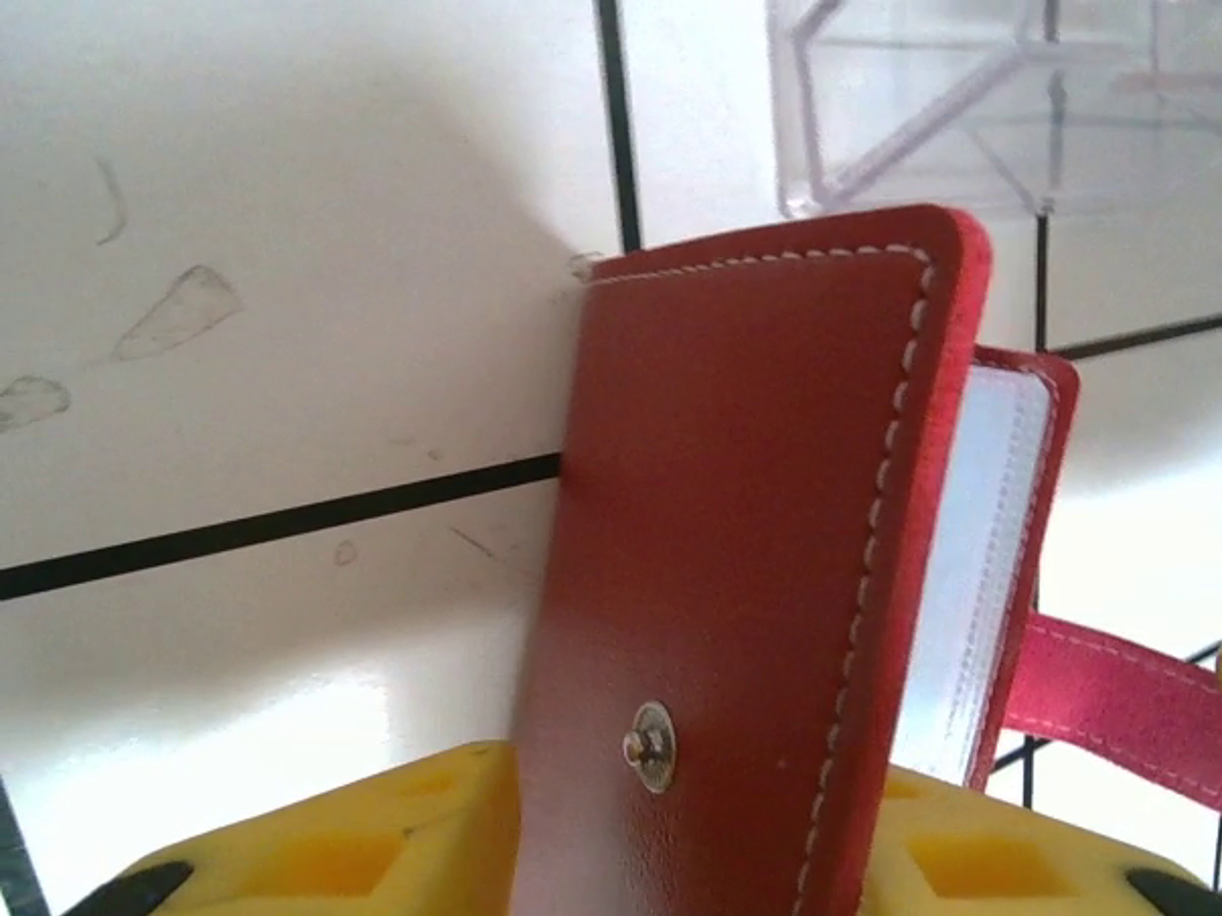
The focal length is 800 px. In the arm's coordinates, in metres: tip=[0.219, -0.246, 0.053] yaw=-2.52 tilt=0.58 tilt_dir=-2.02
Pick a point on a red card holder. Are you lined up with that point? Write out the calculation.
Red card holder: at (773, 373)
Spot straight below the gripper: (656, 783)
Offset right in the picture ≈ 0.006 m
Offset up in the picture ≈ 0.048 m
Picture right, in the arm's axes = (cos(yaw), sin(yaw)) = (cos(-2.52), sin(-2.52)) = (-0.813, -0.582)
Picture up, in the arm's axes = (-sin(yaw), cos(yaw)) = (0.582, -0.813)
Move = offset right × picture right + offset up × picture up = 0.006 × (-0.813, -0.582) + 0.048 × (0.582, -0.813) = (0.023, -0.043) m
Goal = tip + move = (0.219, -0.246) + (0.023, -0.043) = (0.242, -0.289) m
Distance to move = √(0.023² + (-0.043)²) = 0.049 m
Lined up (within 0.02 m)? 0.049 ≥ 0.02, so no
